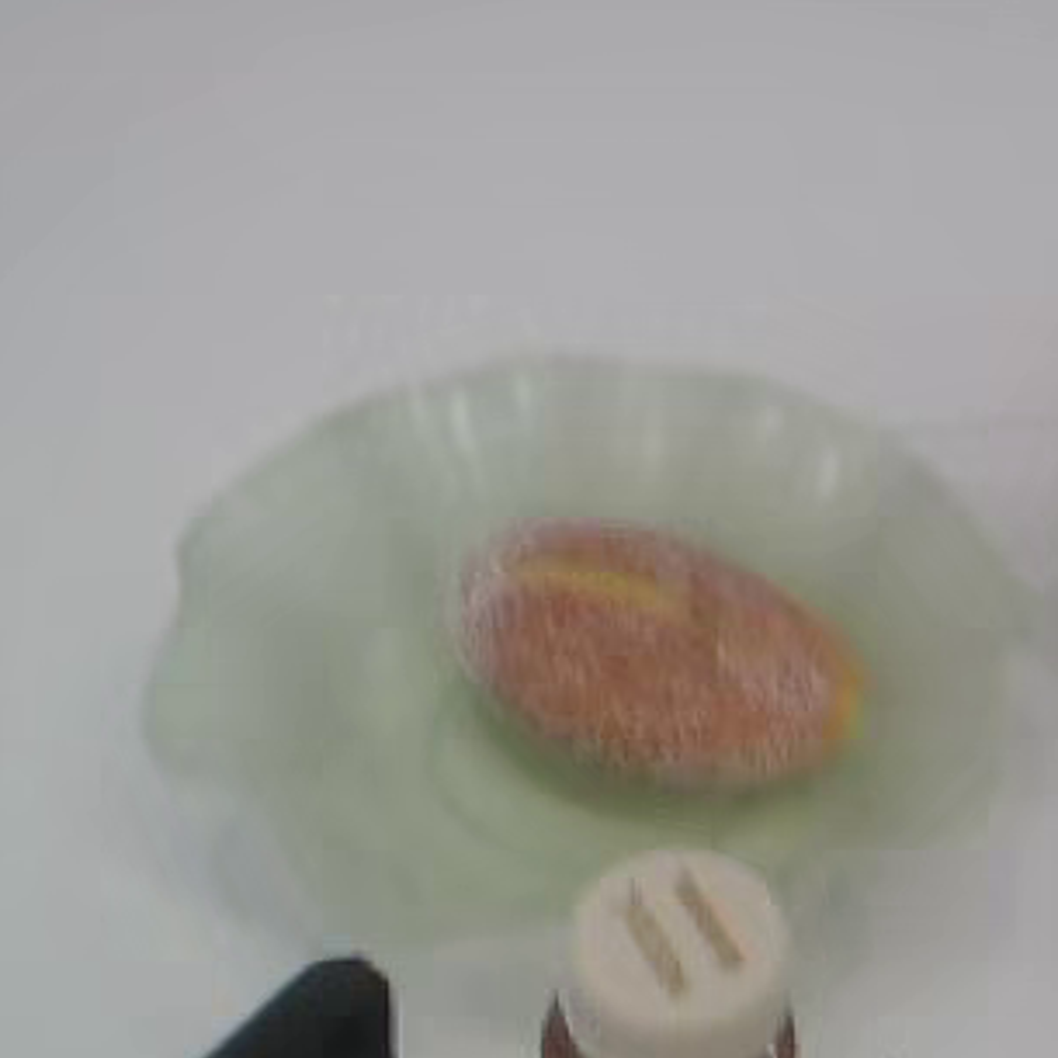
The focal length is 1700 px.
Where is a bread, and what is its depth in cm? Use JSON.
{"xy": [640, 650], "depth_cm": 41.8}
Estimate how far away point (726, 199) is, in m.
0.674
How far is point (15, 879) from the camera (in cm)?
42.6
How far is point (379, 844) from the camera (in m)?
0.420
